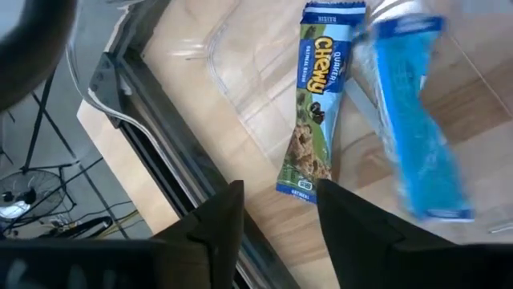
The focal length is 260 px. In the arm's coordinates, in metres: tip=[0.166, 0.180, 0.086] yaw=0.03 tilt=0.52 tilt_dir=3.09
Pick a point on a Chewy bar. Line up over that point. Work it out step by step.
Chewy bar: at (315, 95)
Spot straight below the gripper: (331, 143)
Offset right in the image ~ -0.012 m
Offset up in the image ~ 0.032 m
Image right, in the arm's axes = (cos(yaw), sin(yaw)) = (cos(0.03), sin(0.03)) = (1.000, 0.030)
Image up, in the arm's axes = (-sin(yaw), cos(yaw)) = (-0.030, 1.000)
Move = offset right * image right + offset up * image up = -0.012 * (1.000, 0.030) + 0.032 * (-0.030, 1.000) = (-0.013, 0.032) m
Target = tip + move = (0.166, 0.180) + (-0.013, 0.032) = (0.153, 0.212) m
Length of the move = sqrt((-0.013)**2 + 0.032**2) = 0.035 m
Lined up before moving (within 0.02 m)? 0.035 >= 0.02, so no
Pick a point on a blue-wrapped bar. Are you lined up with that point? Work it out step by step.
Blue-wrapped bar: at (417, 120)
Spot straight below the gripper: (331, 143)
Offset right in the image ~ 0.047 m
Offset up in the image ~ 0.023 m
Image right, in the arm's axes = (cos(yaw), sin(yaw)) = (cos(0.03), sin(0.03)) = (1.000, 0.030)
Image up, in the arm's axes = (-sin(yaw), cos(yaw)) = (-0.030, 1.000)
Move = offset right * image right + offset up * image up = 0.047 * (1.000, 0.030) + 0.023 * (-0.030, 1.000) = (0.046, 0.024) m
Target = tip + move = (0.166, 0.180) + (0.046, 0.024) = (0.212, 0.204) m
Length of the move = sqrt(0.046**2 + 0.024**2) = 0.052 m
Lined up (within 0.02 m)? 0.052 >= 0.02, so no
